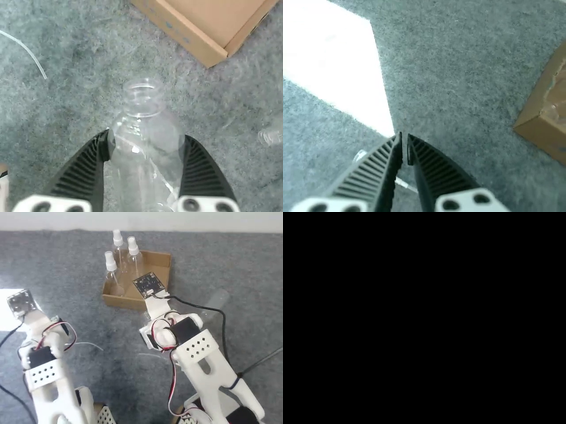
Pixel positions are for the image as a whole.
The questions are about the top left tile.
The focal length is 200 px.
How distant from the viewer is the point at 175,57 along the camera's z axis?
24.0cm

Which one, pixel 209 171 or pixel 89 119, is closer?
pixel 209 171

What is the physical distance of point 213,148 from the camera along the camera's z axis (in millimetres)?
235

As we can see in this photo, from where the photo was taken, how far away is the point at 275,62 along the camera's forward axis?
238 millimetres

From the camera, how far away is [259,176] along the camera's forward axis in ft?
0.765

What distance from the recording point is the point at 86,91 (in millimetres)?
240

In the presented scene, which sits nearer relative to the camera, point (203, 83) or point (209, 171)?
point (209, 171)

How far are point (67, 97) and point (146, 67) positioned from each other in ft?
0.335

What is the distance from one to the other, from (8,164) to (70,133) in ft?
0.278

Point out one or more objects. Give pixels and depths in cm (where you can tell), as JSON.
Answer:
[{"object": "clear bottle", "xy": [144, 119]}, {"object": "cardboard box", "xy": [208, 26], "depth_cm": 24.0}]

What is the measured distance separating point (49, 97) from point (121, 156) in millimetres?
166

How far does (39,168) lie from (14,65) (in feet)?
0.423

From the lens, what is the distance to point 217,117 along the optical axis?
23.7 cm

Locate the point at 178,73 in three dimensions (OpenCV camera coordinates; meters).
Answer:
(0.039, -0.039, 0.239)

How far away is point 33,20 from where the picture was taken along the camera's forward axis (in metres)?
0.244

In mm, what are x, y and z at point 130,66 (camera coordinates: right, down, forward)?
(-18, -48, 241)

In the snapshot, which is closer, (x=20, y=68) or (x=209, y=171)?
(x=209, y=171)

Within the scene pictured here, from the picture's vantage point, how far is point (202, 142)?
0.236 metres
